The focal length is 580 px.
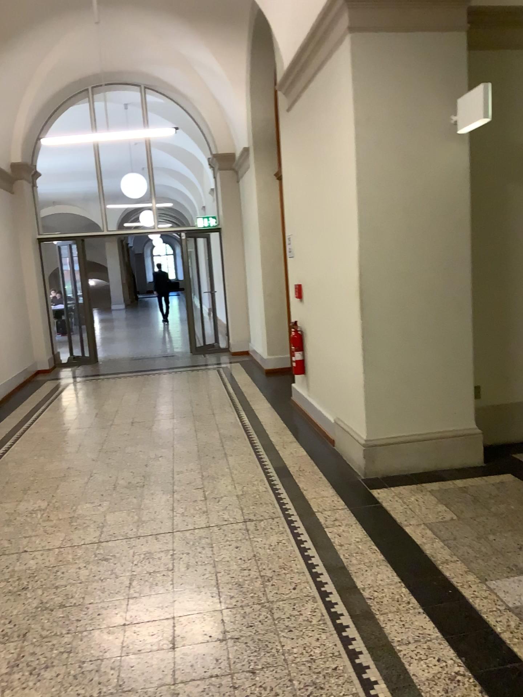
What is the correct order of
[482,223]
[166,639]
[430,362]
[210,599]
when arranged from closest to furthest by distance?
[166,639] < [210,599] < [430,362] < [482,223]

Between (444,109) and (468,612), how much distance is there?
2906mm

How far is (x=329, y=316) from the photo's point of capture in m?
4.43

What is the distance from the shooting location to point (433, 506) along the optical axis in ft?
10.8

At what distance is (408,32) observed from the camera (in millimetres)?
3555

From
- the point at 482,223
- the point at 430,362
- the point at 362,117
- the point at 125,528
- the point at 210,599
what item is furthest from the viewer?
the point at 482,223

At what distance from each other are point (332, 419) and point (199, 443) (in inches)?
44.3

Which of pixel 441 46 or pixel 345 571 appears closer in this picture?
pixel 345 571

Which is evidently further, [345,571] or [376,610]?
[345,571]

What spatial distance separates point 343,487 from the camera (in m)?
3.65

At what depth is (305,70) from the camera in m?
4.33

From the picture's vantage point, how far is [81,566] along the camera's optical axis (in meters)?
2.89

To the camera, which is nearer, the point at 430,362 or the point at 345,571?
the point at 345,571

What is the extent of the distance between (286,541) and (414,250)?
1980 millimetres

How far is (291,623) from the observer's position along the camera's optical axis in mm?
2312

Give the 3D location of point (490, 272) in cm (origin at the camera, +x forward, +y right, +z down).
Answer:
(412, 162, -53)

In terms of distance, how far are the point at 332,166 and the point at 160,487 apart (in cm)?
245

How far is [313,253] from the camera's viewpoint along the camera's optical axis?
15.7 feet

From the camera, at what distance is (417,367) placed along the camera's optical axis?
3824 millimetres

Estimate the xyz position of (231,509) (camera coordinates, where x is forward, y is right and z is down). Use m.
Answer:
(3.44, -0.18, 0.97)

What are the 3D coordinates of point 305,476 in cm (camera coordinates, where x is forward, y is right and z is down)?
(386, 28, 87)

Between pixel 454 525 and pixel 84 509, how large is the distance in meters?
2.19

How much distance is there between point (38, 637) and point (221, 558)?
0.88 meters
